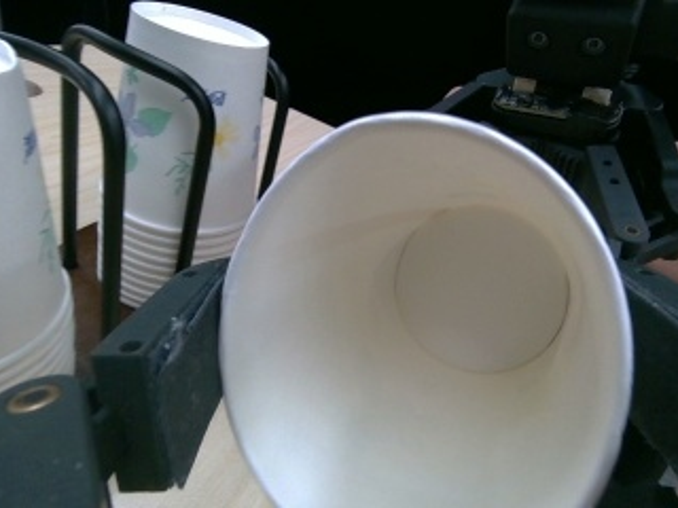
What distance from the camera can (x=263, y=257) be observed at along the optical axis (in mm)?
89

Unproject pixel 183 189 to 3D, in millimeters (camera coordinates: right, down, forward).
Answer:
(-65, -27, 196)

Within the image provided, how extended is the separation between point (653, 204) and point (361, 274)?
106 millimetres

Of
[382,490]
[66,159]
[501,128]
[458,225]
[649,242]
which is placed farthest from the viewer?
[66,159]

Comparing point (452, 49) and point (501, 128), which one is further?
point (452, 49)

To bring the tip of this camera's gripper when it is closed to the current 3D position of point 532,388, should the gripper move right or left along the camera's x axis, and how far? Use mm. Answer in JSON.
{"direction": "right", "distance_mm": 28}

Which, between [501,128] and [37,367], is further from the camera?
[501,128]

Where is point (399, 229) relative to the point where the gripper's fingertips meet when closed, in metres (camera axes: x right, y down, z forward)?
(-0.001, -0.014, 0.002)

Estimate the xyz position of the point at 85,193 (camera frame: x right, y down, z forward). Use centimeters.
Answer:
(-16.8, -4.0, 31.6)

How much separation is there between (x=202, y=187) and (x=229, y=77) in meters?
0.044

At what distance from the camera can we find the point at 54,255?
0.151 meters

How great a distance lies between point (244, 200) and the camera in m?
0.221

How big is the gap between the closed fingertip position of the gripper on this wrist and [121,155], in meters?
0.097

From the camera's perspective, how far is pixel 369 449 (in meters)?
0.101

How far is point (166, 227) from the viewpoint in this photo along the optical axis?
0.204 meters

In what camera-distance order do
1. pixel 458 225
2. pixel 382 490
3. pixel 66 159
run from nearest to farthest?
pixel 382 490 → pixel 458 225 → pixel 66 159

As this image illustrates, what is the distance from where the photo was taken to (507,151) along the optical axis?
6.7 centimetres

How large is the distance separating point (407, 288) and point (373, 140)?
0.054 metres

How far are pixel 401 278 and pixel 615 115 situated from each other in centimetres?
11.3

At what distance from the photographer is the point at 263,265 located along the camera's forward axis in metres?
0.088

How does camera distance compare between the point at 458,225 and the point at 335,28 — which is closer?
the point at 458,225

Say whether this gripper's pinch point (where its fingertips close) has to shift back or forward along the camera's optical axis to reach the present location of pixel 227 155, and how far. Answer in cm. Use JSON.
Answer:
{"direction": "forward", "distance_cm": 8.5}

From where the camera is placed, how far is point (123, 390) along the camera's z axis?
67 millimetres

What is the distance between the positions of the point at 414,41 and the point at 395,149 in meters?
0.875

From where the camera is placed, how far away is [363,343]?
0.381ft

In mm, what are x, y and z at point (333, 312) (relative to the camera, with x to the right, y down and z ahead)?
(-1, 14, 111)
